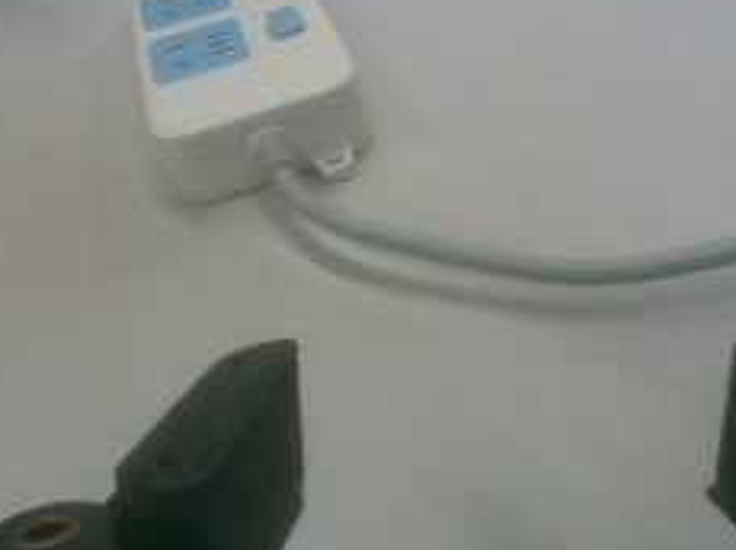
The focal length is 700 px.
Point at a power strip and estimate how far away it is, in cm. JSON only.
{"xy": [241, 52], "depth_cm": 24.5}
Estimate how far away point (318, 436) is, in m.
0.180
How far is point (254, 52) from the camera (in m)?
0.244
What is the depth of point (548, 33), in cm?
28.4
